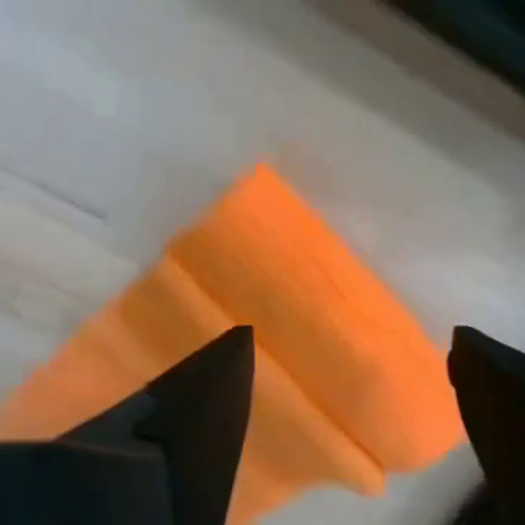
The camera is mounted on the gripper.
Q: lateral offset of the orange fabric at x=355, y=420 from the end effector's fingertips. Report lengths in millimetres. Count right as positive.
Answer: 5
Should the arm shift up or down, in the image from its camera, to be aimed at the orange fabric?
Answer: down
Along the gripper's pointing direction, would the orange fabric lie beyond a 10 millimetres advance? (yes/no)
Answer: yes
